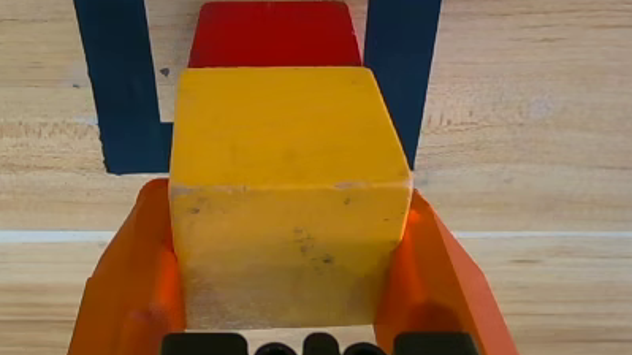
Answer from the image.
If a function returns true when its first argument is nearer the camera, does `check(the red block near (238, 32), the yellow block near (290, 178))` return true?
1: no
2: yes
1
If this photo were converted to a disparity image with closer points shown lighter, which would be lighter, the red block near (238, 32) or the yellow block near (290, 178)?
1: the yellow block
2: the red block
1
